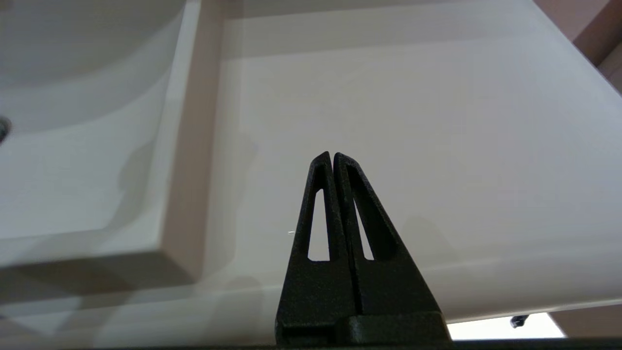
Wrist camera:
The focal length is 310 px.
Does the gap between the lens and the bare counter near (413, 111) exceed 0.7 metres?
No.
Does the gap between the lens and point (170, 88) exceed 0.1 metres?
Yes.
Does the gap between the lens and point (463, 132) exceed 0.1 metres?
Yes.
